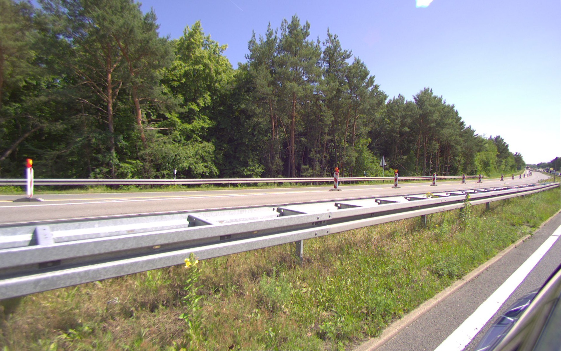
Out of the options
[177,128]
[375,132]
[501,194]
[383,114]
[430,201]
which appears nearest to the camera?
[430,201]

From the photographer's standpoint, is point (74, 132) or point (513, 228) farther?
point (74, 132)

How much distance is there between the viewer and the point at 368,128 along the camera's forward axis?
46815mm

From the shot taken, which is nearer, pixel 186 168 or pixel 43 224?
pixel 43 224

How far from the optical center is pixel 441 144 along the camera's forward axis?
59.3m

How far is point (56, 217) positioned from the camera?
22.4ft

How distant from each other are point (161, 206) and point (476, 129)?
83941mm

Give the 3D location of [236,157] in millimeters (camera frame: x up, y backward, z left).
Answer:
(1397, -29053, 4046)

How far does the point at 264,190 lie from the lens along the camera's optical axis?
1829 cm

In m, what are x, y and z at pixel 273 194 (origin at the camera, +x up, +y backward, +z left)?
(-1.10, -14.61, 0.19)

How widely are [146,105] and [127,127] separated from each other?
145 inches

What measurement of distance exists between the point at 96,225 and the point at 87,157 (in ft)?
63.7

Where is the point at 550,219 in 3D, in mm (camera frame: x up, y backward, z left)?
(-1509, -9620, -9084)

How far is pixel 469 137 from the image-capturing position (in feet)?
204

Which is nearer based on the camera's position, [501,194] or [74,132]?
[501,194]

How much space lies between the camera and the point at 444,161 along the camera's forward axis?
206ft

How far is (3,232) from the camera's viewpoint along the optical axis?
5112 millimetres

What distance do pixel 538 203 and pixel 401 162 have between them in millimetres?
37948

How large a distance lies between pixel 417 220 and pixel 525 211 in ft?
20.4

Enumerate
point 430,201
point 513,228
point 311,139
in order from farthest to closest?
1. point 311,139
2. point 513,228
3. point 430,201

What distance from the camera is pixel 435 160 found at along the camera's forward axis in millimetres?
63484

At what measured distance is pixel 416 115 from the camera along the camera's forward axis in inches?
1818

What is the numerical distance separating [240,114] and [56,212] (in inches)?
878
